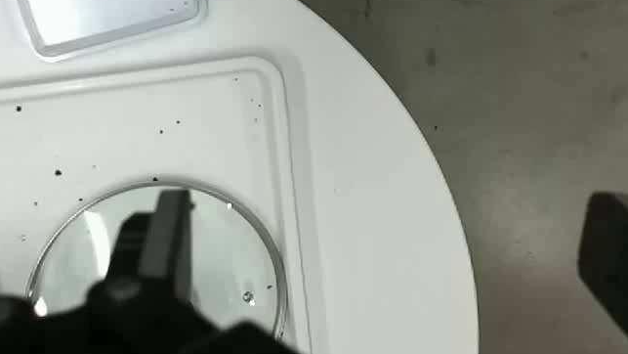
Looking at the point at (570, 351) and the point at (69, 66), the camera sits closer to the point at (69, 66).
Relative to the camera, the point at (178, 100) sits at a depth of 0.65 m.
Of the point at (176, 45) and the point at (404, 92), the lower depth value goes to the point at (176, 45).
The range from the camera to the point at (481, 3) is 1.49 m.
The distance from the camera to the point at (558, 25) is 1.54 m.
